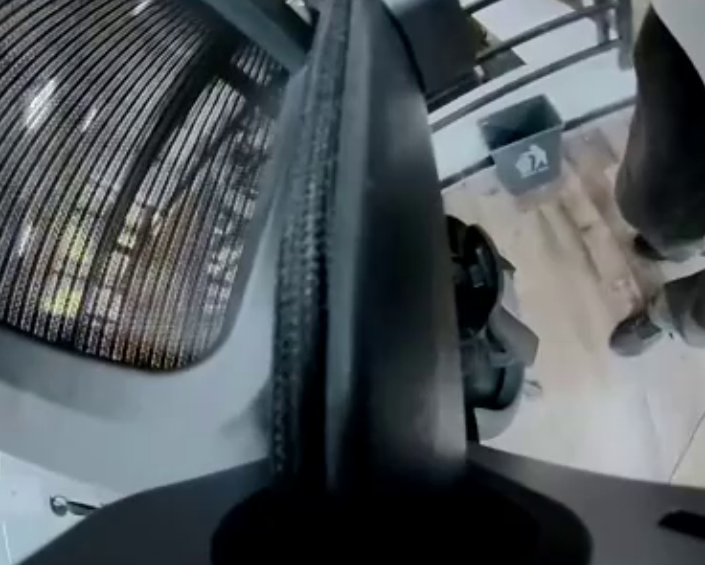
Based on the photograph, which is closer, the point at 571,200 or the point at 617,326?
the point at 617,326

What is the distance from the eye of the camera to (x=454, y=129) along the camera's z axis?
3.552 feet

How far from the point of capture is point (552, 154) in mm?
821

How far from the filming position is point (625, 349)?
2.103ft

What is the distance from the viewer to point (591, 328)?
741 mm

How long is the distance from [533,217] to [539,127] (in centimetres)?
34.4

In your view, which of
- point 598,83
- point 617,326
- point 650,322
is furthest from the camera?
point 598,83

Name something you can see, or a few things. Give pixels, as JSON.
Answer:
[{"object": "backrest", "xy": [357, 280]}]

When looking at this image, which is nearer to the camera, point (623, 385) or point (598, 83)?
point (623, 385)

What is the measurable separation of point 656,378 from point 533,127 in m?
0.967

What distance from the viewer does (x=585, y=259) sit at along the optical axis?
0.809 metres

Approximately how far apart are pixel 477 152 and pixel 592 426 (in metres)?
1.143

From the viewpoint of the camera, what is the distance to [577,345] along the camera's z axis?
0.753m

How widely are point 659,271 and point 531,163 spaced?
0.580 metres

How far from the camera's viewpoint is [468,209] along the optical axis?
45.38 inches

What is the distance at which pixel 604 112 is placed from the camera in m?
0.849

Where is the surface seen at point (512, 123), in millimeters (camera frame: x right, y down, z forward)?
(562, -595, 889)

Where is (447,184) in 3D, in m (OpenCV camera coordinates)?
(0.424, -0.456, 1.249)
